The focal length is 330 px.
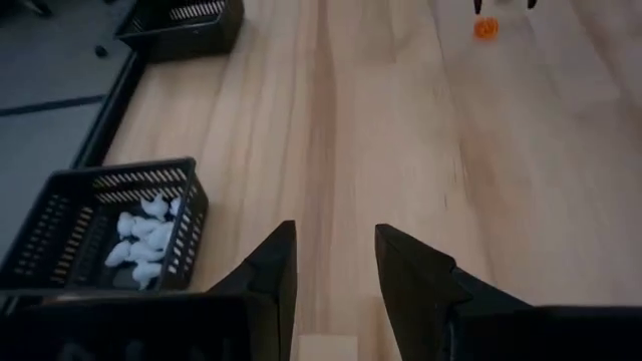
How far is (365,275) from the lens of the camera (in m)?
0.245

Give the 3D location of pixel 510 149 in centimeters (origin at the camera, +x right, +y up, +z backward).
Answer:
(15.6, 2.8, -27.0)

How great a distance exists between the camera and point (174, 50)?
1.384 feet

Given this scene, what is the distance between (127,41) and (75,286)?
30.3 cm

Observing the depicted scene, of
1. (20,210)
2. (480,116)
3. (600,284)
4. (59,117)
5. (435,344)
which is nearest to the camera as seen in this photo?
(435,344)

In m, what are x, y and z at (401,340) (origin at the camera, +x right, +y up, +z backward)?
(0.020, -0.040, -0.083)

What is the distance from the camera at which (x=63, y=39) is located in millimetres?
2390

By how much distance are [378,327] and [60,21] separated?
3.429 metres

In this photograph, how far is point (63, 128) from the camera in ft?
6.017

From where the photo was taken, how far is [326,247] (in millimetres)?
263

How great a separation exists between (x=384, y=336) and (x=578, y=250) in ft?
0.480

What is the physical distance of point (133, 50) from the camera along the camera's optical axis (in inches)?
16.93

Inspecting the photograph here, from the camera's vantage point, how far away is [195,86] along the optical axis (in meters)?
0.405

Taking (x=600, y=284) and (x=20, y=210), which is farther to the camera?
(x=20, y=210)

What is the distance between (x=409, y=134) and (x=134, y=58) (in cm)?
38.1

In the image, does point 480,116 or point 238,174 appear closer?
point 480,116

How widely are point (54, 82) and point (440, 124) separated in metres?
2.678

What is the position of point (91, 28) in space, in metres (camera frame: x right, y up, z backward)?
(-1.715, 1.150, -2.377)

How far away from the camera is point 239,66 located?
0.406 meters

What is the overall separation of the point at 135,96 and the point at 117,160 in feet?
0.340

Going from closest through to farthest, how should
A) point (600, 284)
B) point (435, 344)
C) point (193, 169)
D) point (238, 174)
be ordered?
point (435, 344) < point (600, 284) < point (193, 169) < point (238, 174)

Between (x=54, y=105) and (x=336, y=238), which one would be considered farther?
(x=54, y=105)

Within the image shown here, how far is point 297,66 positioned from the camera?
0.382 metres
